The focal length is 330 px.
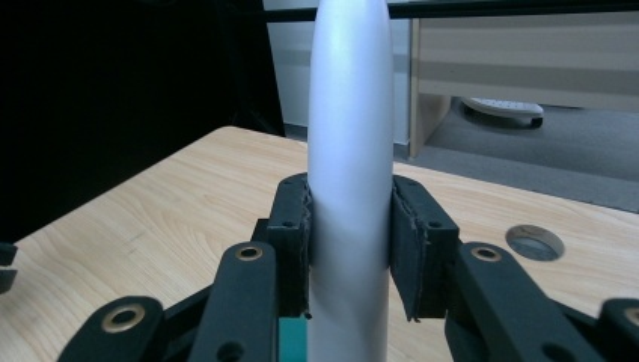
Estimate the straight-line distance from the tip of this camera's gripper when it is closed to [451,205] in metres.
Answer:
0.304

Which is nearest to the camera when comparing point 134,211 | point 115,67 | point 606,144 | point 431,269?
point 431,269

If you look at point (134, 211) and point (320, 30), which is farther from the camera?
point (134, 211)

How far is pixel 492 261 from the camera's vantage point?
0.066 metres

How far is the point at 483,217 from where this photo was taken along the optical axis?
0.357m

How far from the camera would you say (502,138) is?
1.583 metres

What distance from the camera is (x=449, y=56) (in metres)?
1.237

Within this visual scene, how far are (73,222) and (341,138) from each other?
511 millimetres

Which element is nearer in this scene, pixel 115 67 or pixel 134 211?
pixel 134 211

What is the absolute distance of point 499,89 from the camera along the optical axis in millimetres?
1209

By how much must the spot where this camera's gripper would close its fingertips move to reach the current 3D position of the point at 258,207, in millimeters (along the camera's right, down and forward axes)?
(-87, 28, 312)

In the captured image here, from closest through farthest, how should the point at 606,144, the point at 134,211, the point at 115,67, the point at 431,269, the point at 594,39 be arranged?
the point at 431,269 < the point at 134,211 < the point at 115,67 < the point at 594,39 < the point at 606,144

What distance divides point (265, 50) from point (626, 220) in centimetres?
136.1

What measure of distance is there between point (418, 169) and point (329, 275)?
382 mm

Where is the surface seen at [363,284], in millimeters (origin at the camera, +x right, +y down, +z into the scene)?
(13, 29, 92)

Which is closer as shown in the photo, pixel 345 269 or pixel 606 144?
pixel 345 269

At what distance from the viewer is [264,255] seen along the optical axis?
6.9 centimetres

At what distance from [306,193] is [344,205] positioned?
12 mm

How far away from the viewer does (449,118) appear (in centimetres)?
182.5

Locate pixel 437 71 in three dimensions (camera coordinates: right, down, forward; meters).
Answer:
(0.469, -0.430, 1.289)

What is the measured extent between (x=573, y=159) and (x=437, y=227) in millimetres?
1667

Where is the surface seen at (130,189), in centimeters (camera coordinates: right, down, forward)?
(-29.2, 1.3, 50.6)

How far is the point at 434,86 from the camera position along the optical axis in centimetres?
132.4

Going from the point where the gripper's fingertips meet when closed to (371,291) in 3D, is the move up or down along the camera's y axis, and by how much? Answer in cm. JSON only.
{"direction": "down", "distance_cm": 2.5}

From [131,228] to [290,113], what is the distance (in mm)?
1326

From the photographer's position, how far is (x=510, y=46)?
111.9cm

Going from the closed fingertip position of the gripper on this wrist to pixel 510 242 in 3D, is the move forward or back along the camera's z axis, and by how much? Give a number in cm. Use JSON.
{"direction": "forward", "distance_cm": 21.9}
